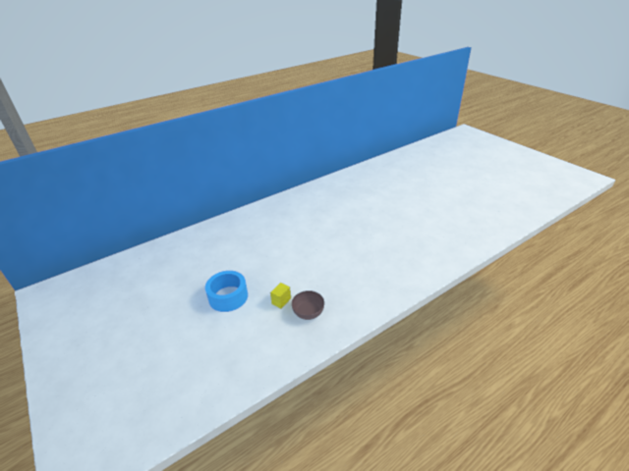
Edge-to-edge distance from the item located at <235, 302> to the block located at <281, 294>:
3 inches
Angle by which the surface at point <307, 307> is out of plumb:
89°
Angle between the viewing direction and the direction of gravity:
52°
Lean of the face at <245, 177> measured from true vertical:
0°
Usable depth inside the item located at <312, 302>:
1 inch
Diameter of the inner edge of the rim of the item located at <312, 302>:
3 inches
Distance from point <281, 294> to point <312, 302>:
3 inches
